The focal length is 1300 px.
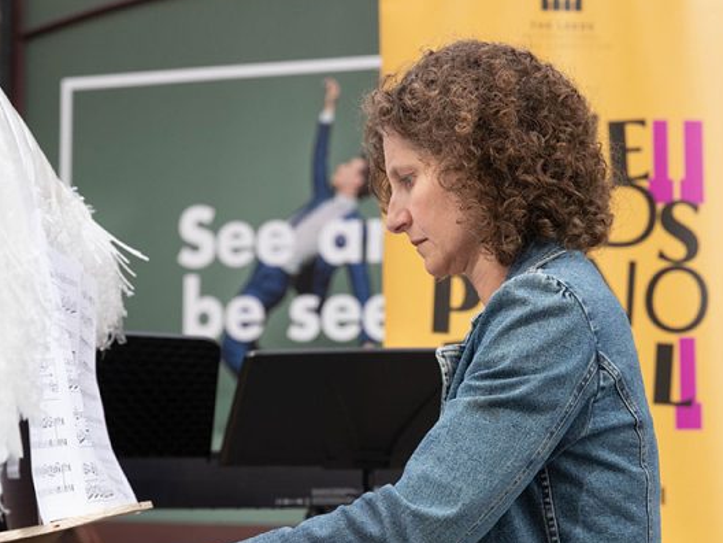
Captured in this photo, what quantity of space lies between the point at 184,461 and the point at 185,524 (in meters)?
2.00

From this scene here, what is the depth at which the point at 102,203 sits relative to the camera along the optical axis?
17.4 ft

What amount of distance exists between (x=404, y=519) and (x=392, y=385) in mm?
1429

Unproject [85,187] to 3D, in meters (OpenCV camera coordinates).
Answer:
(-1.13, -0.34, 5.33)

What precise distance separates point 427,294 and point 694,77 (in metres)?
0.86

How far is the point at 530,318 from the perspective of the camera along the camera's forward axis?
1420mm

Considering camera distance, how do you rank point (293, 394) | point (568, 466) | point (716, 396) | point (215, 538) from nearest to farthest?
1. point (568, 466)
2. point (293, 394)
3. point (716, 396)
4. point (215, 538)

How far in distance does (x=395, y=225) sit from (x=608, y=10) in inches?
76.2

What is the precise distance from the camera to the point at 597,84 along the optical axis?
333 centimetres

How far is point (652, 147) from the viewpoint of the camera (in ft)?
10.8

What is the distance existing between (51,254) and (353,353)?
111cm

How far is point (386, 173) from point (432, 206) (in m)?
0.13

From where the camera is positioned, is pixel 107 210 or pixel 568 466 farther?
pixel 107 210

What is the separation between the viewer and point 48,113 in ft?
17.7

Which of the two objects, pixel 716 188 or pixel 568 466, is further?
pixel 716 188

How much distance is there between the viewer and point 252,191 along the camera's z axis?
5162mm

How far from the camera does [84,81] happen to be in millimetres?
5339

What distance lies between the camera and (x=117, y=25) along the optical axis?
5.33 meters

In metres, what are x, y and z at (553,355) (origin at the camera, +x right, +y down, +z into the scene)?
(0.21, 0.09, 1.40)

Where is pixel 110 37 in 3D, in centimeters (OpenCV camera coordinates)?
(-102, -95, 533)

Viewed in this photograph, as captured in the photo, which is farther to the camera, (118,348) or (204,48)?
(204,48)

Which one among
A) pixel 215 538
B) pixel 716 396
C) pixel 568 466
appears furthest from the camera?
pixel 215 538

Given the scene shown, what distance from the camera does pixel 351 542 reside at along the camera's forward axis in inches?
53.0
